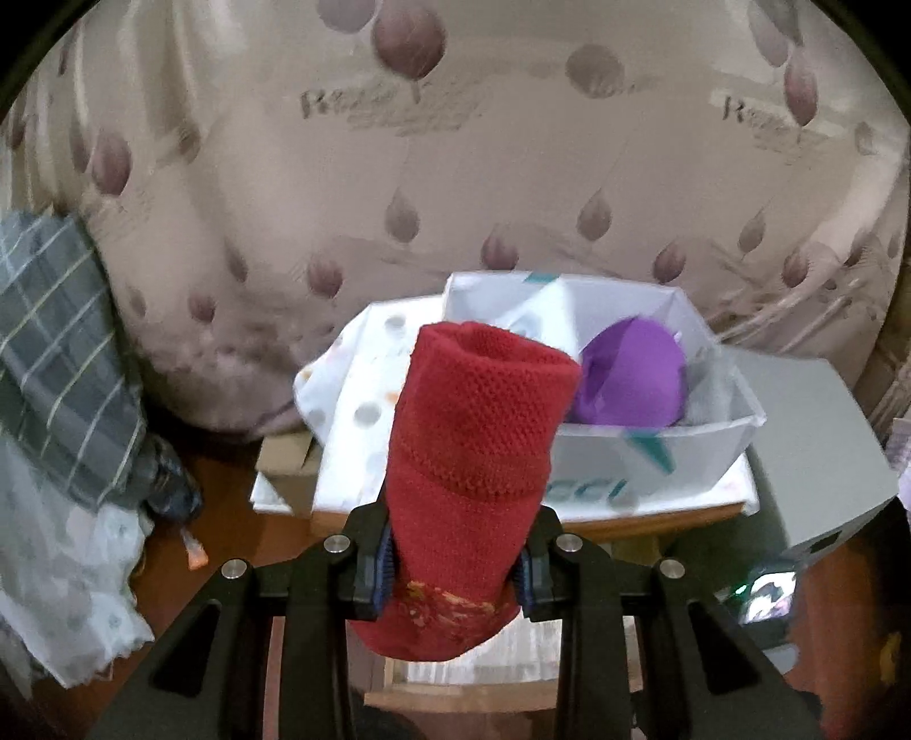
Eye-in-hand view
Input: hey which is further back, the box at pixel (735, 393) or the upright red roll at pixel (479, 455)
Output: box
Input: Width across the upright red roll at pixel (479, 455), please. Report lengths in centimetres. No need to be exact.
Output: 4
